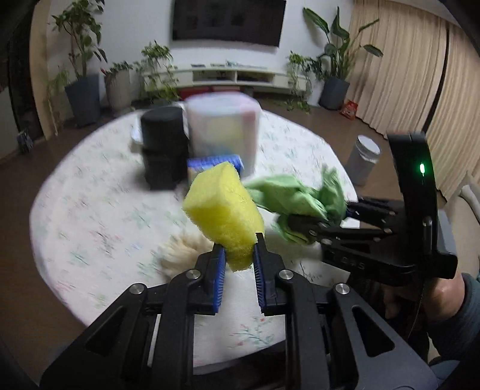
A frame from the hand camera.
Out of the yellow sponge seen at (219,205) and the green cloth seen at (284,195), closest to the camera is the yellow sponge.
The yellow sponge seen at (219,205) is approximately 2.1 inches in width.
